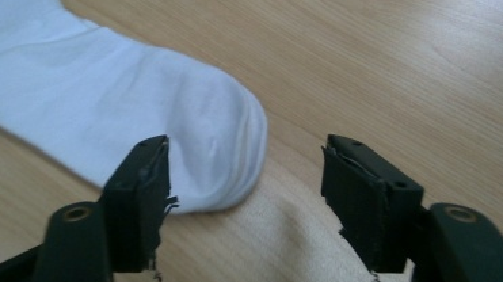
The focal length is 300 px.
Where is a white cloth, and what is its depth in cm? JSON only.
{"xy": [87, 91], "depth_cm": 16.3}
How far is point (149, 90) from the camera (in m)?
0.157
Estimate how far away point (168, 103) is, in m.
0.152
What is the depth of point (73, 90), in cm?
16.4
